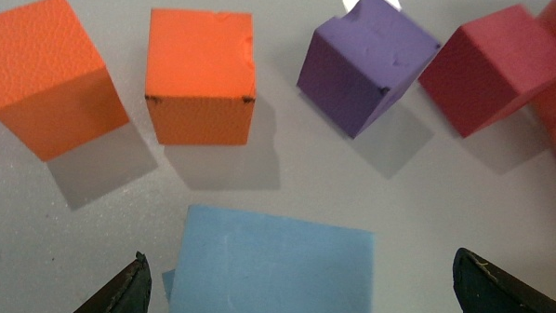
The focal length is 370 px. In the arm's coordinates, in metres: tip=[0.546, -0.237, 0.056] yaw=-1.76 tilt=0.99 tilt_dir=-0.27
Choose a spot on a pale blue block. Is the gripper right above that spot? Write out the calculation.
Pale blue block: at (271, 300)
Where the gripper would land: (282, 262)
Gap right in the image ≈ -0.003 m
Gap up in the image ≈ -0.011 m
Image right, in the arm's axes = (cos(yaw), sin(yaw)) = (cos(-1.76), sin(-1.76)) = (-0.188, -0.982)
Image up, in the arm's axes = (-sin(yaw), cos(yaw)) = (0.982, -0.188)
Move = gap right * image right + gap up * image up = -0.003 * (-0.188, -0.982) + (-0.011) * (0.982, -0.188) = (-0.010, 0.005) m
New position = tip + move = (0.546, -0.237) + (-0.010, 0.005) = (0.536, -0.232) m
Length of the move = sqrt((-0.010)^2 + 0.005^2) = 0.011 m
Lined up (within 0.02 m)? 0.011 < 0.02, so yes
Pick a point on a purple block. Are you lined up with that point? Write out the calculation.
Purple block: at (366, 55)
Where the gripper would land: (282, 262)
Gap right in the image ≈ 0.063 m
Gap up in the image ≈ 0.135 m
Image right, in the arm's axes = (cos(yaw), sin(yaw)) = (cos(-1.76), sin(-1.76)) = (-0.188, -0.982)
Image up, in the arm's axes = (-sin(yaw), cos(yaw)) = (0.982, -0.188)
Move = gap right * image right + gap up * image up = 0.063 * (-0.188, -0.982) + 0.135 * (0.982, -0.188) = (0.121, -0.087) m
New position = tip + move = (0.546, -0.237) + (0.121, -0.087) = (0.667, -0.324) m
Length of the move = sqrt(0.121^2 + (-0.087)^2) = 0.149 m
Lined up (within 0.02 m)? 0.149 >= 0.02, so no
